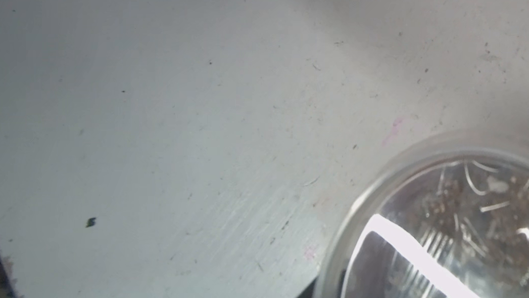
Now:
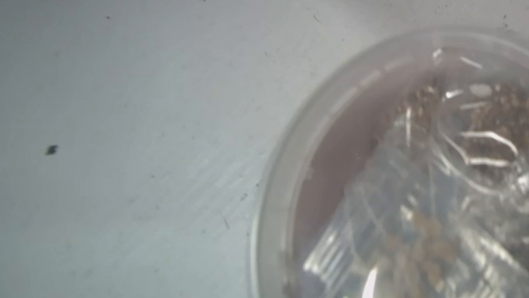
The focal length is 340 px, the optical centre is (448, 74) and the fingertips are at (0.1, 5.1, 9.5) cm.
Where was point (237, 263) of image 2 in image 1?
out of view
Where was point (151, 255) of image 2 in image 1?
out of view
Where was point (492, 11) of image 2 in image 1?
[475, 40]
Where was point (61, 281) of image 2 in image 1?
out of view
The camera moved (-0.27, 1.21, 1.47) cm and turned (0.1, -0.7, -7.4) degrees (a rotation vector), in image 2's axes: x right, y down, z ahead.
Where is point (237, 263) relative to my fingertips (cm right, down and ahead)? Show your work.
Match in image 1: out of view, so can't triangulate
Depth by eye ≈ 11.8 cm
Right of the camera ≈ -7.4 cm
Down from the camera ≈ 6.2 cm
From the fingertips = (right, down, depth) − fingertips = (-7.4, 6.2, 11.8) − (0.1, 5.1, 9.5) = (-7.5, 1.1, 2.3) cm
Between the fingers? no
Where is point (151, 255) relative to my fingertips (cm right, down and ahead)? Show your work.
Match in image 1: out of view, so can't triangulate
Depth by eye ≈ 12.2 cm
Right of the camera ≈ -10.8 cm
Down from the camera ≈ 6.1 cm
From the fingertips = (right, down, depth) − fingertips = (-10.8, 6.1, 12.2) − (0.1, 5.1, 9.5) = (-10.9, 1.0, 2.7) cm
Between the fingers? no
